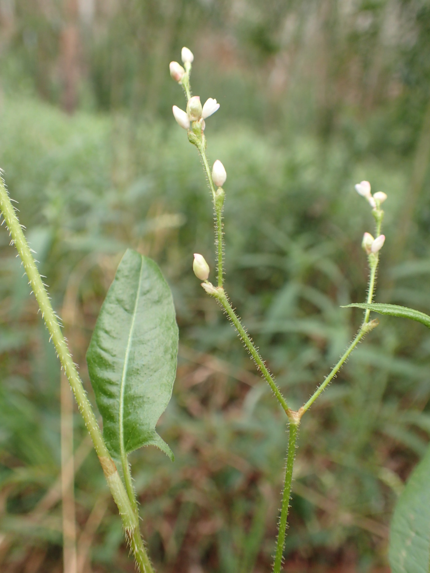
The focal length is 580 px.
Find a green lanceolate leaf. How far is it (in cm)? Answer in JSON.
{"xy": [135, 356], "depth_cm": 8.3}
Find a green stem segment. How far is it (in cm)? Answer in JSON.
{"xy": [250, 346], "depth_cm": 7.6}
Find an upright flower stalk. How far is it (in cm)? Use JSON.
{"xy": [218, 292], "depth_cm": 7.8}
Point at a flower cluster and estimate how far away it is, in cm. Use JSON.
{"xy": [192, 101], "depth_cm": 8.1}
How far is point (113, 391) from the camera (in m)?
0.083
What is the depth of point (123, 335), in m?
0.085
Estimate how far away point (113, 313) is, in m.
0.086
